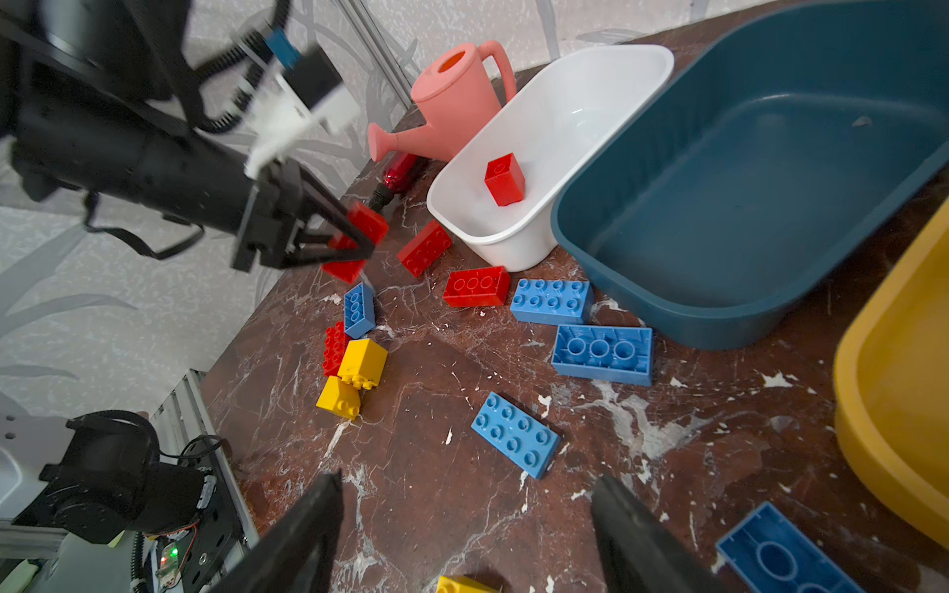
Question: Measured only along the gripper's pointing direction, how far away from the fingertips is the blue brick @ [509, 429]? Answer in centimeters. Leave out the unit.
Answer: 12.1

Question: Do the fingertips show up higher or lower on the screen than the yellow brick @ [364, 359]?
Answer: Lower.

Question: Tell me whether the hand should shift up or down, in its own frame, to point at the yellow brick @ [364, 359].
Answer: down

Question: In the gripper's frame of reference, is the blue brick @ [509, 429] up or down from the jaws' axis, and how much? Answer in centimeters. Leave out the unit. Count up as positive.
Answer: -10.7

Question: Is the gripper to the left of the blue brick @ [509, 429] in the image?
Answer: Yes.

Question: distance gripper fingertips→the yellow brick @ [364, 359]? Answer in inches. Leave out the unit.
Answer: 10.7

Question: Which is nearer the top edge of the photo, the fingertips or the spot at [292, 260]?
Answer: The spot at [292, 260].

